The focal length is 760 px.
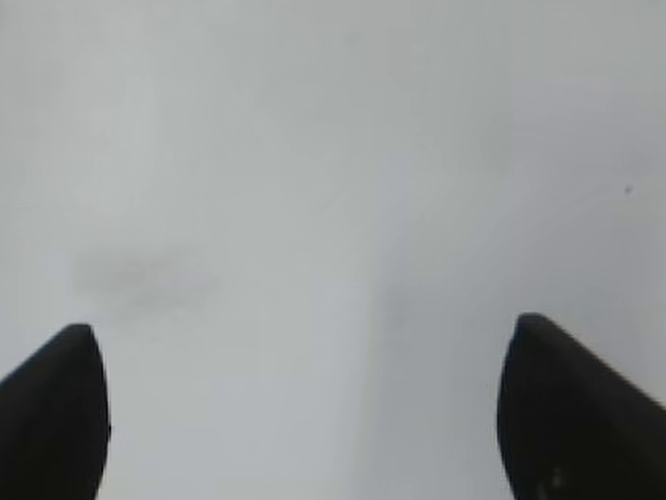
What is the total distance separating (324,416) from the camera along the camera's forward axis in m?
0.348

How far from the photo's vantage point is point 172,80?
1.098 feet

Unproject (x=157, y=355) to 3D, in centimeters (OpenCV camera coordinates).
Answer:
(-7.9, 4.7, 34.5)

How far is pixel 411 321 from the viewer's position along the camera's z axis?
0.345 metres

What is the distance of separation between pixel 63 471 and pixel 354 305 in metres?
0.247

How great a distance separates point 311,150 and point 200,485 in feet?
0.521

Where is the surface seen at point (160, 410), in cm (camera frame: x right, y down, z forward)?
(-7.8, 7.2, 34.7)

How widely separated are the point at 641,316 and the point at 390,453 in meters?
0.127

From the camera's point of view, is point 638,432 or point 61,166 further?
point 61,166

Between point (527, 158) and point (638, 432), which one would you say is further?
point (527, 158)

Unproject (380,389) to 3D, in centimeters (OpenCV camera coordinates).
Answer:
(2.1, 6.3, 34.7)

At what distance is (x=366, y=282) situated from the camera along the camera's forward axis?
34.3cm

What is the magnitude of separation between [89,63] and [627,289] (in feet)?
0.844

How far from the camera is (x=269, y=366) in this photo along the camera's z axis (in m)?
0.346

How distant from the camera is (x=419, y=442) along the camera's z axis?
34.9 cm

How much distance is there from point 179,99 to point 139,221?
0.057 metres

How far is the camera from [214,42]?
33.4 cm

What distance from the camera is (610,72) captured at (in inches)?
13.26

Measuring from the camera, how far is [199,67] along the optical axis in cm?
33.4

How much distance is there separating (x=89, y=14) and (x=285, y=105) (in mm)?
94
